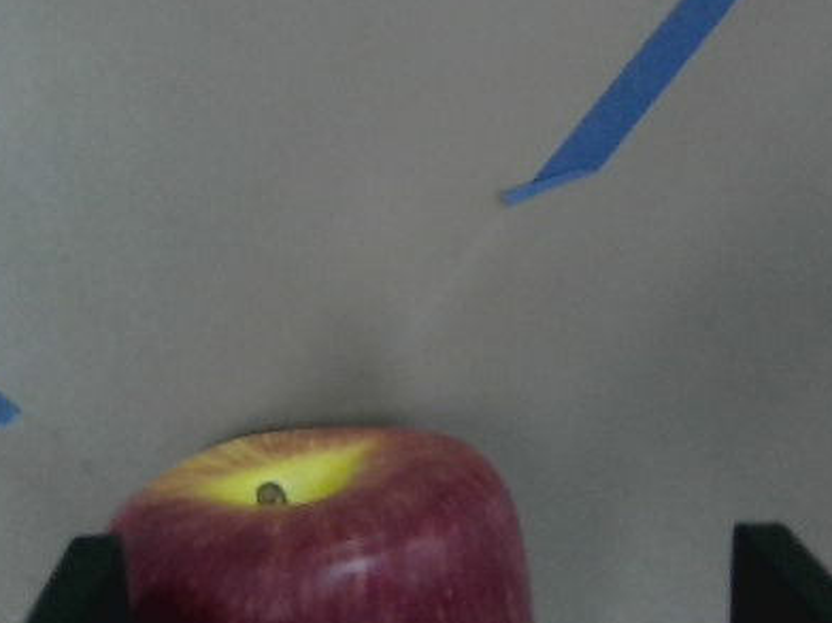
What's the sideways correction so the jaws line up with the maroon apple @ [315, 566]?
Centering the tool tip on the maroon apple @ [315, 566] calls for a sideways translation of 1.7 cm to the left.

